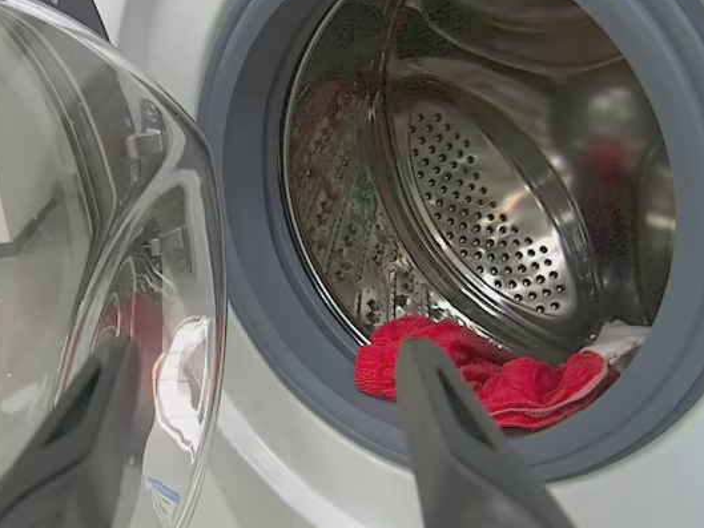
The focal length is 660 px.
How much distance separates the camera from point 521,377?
430mm

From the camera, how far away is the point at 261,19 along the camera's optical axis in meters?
0.381

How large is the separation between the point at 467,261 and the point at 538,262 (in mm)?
74

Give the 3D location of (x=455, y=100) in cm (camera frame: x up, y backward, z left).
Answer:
(17.3, -71.1, -10.4)

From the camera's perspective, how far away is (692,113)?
0.276 metres

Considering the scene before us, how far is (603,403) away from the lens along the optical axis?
0.344 metres

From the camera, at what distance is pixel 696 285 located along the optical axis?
0.976 ft

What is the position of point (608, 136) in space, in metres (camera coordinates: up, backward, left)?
(0.118, -0.640, -0.230)

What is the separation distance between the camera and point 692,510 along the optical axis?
33.5cm

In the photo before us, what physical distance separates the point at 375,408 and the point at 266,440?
107 mm

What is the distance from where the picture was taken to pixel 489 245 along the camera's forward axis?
0.750m

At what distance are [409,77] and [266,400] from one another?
393mm

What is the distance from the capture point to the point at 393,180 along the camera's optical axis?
2.519 ft

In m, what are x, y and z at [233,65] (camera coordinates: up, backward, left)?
(0.127, -0.407, 0.077)

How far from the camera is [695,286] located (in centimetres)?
29.8
